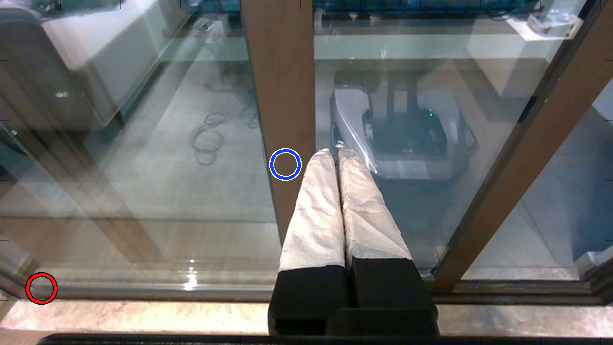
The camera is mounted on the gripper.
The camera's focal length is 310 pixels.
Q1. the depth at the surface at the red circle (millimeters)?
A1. 694 mm.

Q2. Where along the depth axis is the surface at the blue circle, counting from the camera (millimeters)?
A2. 263 mm.

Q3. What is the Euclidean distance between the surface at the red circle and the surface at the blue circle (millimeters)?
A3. 767 mm.

